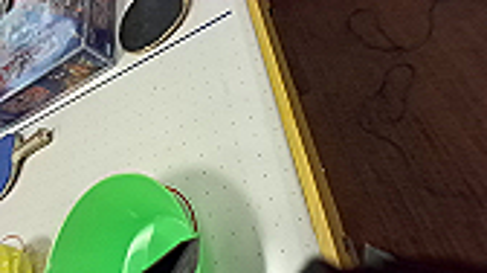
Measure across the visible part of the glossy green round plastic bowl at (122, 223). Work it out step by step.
Actual span ~ 13.7 cm
Edges: (65, 223), (189, 223)
Apparent span = 189 - 65 = 124 px
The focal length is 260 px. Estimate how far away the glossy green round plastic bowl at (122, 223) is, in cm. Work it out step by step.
Depth = focal length * actual span / apparent span = 260 * 13.7 / 124 = 28.7 cm
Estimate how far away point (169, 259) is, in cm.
9.8
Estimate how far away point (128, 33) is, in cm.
47.4
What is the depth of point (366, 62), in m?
1.041
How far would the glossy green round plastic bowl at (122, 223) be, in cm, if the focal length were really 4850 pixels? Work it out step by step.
Depth = focal length * actual span / apparent span = 4850 * 13.7 / 124 = 535.8 cm
